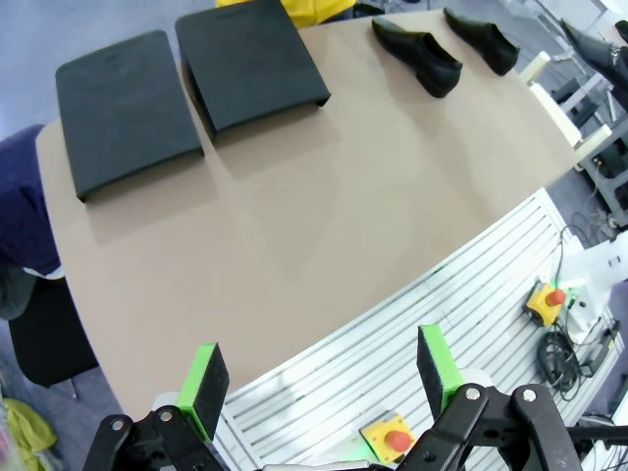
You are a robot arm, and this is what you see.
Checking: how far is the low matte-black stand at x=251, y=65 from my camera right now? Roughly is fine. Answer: The low matte-black stand at x=251, y=65 appears at a camera distance of 557 mm.
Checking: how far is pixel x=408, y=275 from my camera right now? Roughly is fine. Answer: Pixel x=408, y=275 appears at a camera distance of 580 mm.
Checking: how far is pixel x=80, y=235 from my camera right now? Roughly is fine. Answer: Pixel x=80, y=235 appears at a camera distance of 491 mm.
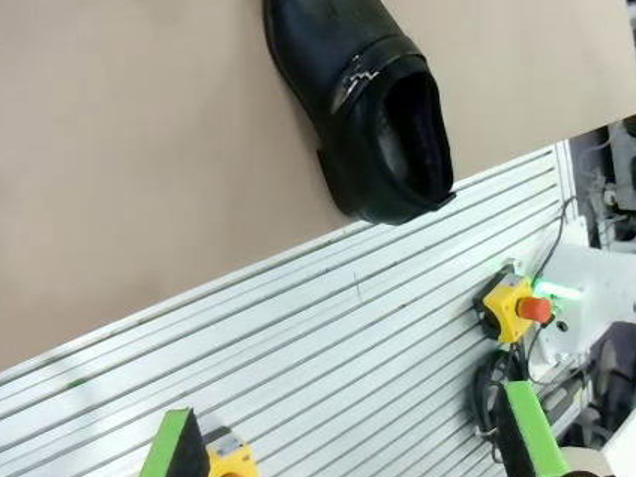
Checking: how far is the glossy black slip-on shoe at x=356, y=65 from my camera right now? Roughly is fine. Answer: The glossy black slip-on shoe at x=356, y=65 appears at a camera distance of 382 mm.
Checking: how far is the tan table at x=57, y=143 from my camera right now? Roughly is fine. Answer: The tan table at x=57, y=143 appears at a camera distance of 336 mm.
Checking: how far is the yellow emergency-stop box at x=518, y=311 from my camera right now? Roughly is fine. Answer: The yellow emergency-stop box at x=518, y=311 appears at a camera distance of 757 mm.
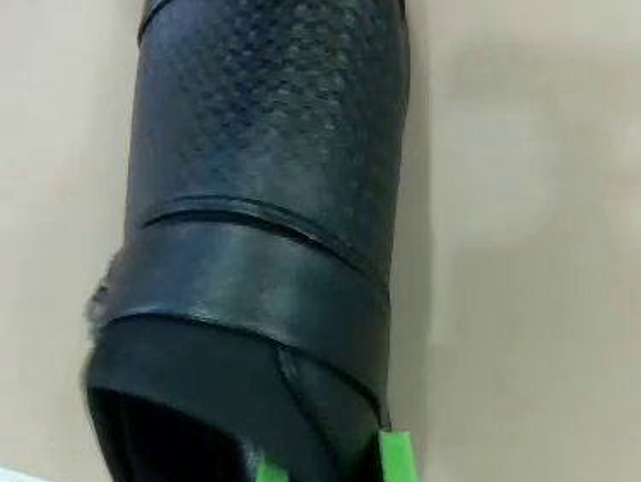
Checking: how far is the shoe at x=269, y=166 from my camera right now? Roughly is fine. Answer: The shoe at x=269, y=166 appears at a camera distance of 125 mm.
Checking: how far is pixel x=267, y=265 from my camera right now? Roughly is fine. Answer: Pixel x=267, y=265 appears at a camera distance of 117 mm.
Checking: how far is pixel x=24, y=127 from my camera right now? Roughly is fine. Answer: Pixel x=24, y=127 appears at a camera distance of 234 mm.
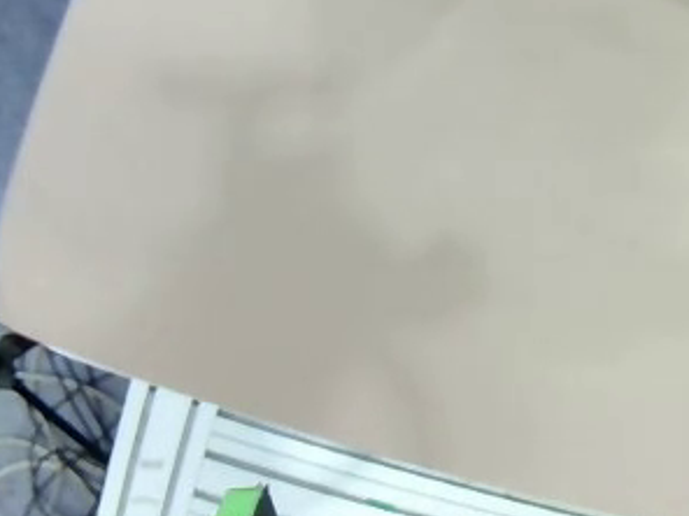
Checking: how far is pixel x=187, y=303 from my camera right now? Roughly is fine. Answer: Pixel x=187, y=303 appears at a camera distance of 404 mm.
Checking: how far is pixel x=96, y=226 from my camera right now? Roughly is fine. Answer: Pixel x=96, y=226 appears at a camera distance of 398 mm.
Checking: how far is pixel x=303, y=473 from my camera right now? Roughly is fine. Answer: Pixel x=303, y=473 appears at a camera distance of 565 mm.
